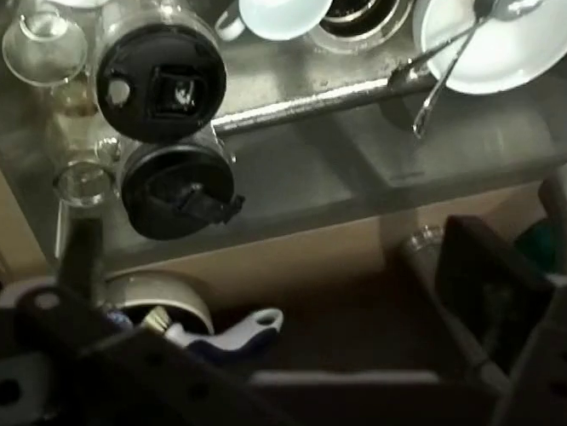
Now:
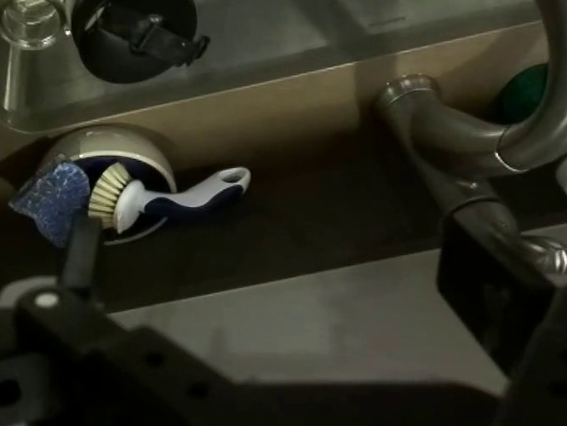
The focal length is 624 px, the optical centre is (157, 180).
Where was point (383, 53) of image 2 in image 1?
[405, 207]
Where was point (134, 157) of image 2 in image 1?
[174, 304]
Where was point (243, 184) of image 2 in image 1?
[277, 326]
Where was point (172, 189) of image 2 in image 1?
[210, 331]
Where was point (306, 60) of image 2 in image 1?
[333, 212]
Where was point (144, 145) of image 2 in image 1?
[183, 290]
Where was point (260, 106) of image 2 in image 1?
[291, 254]
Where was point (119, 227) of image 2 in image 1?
hidden
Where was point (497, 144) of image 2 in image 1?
hidden
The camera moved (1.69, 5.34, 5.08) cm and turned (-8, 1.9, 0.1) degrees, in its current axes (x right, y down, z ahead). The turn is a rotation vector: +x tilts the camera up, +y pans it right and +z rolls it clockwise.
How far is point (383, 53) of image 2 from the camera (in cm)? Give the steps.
Same point in image 1: (405, 207)
Lens distortion: small
Corrected for the turn = (405, 207) rotated by (8, -1.9, -0.1) degrees = (382, 119)
Parallax in y = 119 - 53 = 66 px
Pixels from centre = 119 - 180 = -61 px
Depth = (focal length * move down - pixels from centre * move ahead) / parallax = (624 * 5.34 - (-61) * 5.08) / 66 = (3332.16 - (-309.88)) / 66 = 3642.04 / 66 = 55.2 cm
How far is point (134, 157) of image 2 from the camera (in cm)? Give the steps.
Same point in image 1: (174, 304)
Lens distortion: small
Corrected for the turn = (174, 304) rotated by (8, -1.9, -0.1) degrees = (153, 215)
Parallax in y = 215 - 157 = 58 px
Pixels from centre = 215 - 180 = 35 px
Depth = (focal length * move down - pixels from centre * move ahead) / parallax = (624 * 5.34 - 35 * 5.08) / 58 = (3332.16 - 177.8) / 58 = 3154.36 / 58 = 54.4 cm
